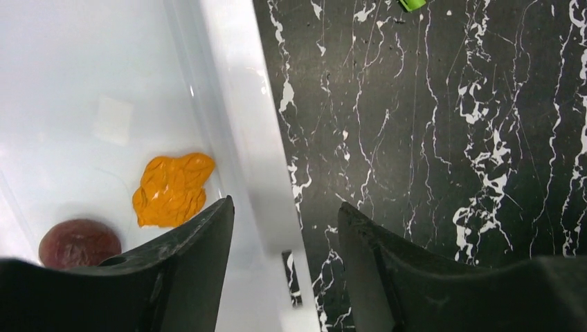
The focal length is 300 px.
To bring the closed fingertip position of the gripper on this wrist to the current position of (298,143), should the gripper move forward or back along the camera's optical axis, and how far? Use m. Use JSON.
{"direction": "forward", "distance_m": 0.144}

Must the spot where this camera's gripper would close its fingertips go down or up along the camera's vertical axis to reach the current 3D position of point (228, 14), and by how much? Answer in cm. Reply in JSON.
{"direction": "up", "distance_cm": 8.6}

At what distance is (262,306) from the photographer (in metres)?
0.335

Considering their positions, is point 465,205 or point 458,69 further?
point 465,205

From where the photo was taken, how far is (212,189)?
11.59 inches

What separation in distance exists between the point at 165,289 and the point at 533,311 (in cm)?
6.9

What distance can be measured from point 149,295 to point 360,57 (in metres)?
0.269

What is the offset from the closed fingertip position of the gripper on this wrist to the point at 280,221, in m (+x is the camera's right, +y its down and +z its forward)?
(-0.002, 0.009, 0.006)

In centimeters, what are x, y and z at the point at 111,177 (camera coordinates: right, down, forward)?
(-16.8, 0.8, 28.3)

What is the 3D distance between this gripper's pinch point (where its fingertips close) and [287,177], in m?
0.015

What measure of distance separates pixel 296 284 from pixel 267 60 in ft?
0.643

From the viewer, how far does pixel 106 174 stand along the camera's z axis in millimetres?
282

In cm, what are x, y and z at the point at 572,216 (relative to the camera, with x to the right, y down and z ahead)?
(32.5, 5.5, 33.8)

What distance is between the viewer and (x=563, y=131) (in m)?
0.311

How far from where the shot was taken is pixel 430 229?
32.9cm

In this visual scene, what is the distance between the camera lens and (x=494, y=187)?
32.1 centimetres

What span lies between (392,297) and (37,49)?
0.329 meters

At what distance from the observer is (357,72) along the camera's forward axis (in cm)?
28.0

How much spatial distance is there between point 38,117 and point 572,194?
552mm

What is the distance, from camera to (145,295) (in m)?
0.061

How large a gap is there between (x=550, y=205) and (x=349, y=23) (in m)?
0.302

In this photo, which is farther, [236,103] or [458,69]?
[458,69]

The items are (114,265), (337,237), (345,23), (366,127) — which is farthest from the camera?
(337,237)

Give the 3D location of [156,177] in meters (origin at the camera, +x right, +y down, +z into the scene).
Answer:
(-0.118, 0.008, 0.269)

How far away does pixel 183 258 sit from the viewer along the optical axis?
0.269 feet

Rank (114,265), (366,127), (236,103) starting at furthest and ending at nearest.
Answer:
(366,127) > (236,103) > (114,265)

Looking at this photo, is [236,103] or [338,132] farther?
[338,132]
